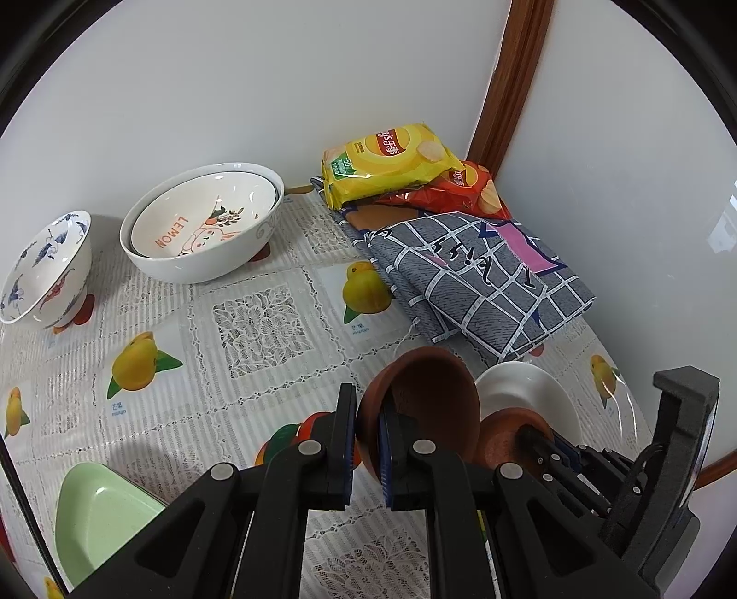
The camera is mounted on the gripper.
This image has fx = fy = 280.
Input: Estimate how far from the lens the surface at (x=499, y=454) is.
Output: 18.1 centimeters.
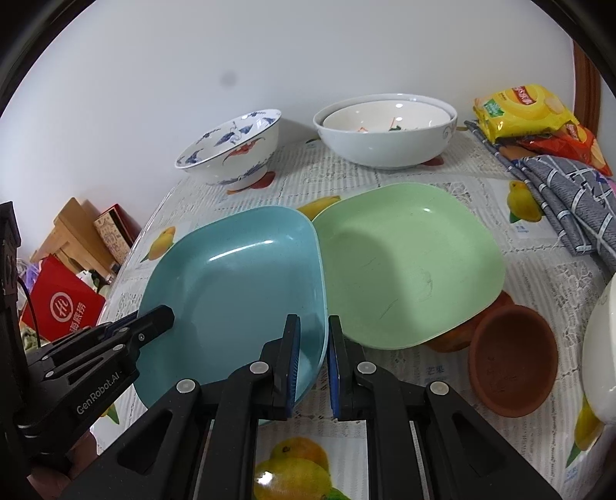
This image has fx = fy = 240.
Input: Estimate how far from the lens the surface at (x=379, y=387) is.
Output: 6.6 centimeters.
